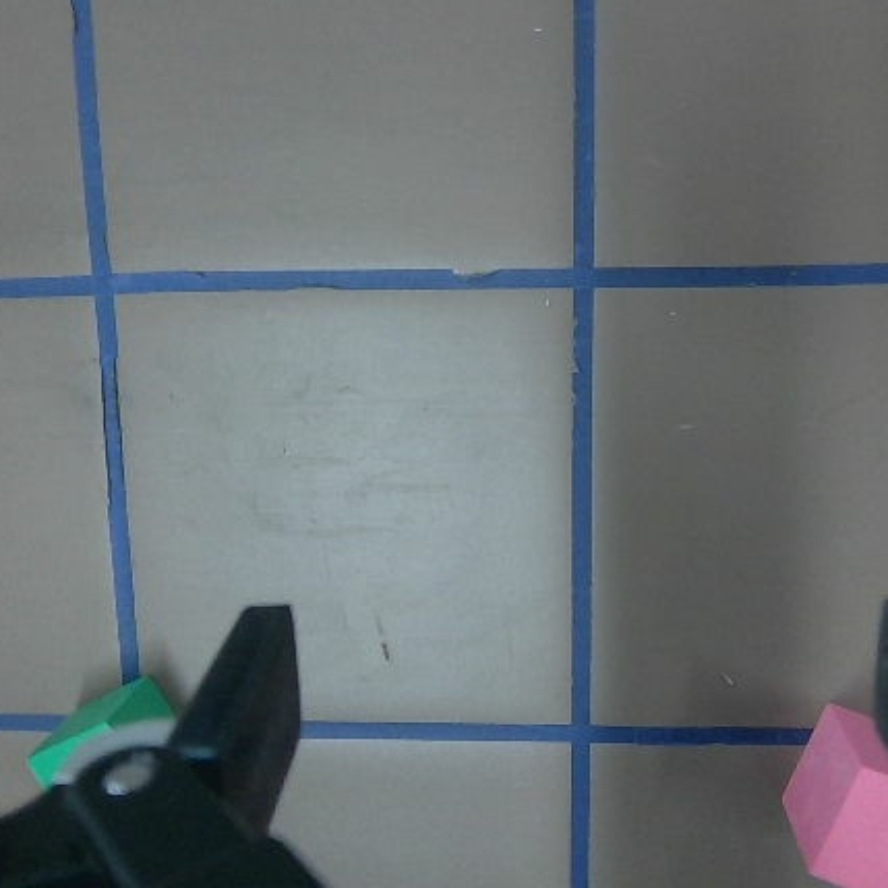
[request] if the hand moves 70 cm straight ahead, does it still fall short of the green cube at pixel (137, 702)
True or false?
[reply] False
[request] Say how far the tool tip is from the pink cube at pixel (864, 831).
[reply] 35.6 cm
[request] For alignment with the green cube at pixel (137, 702), what lateral step should the arm take?
[reply] 21.4 cm left
[request] Along the gripper frame's vertical axis, how far is the green cube at pixel (137, 702) from where the gripper points?
[reply] 19.2 cm down
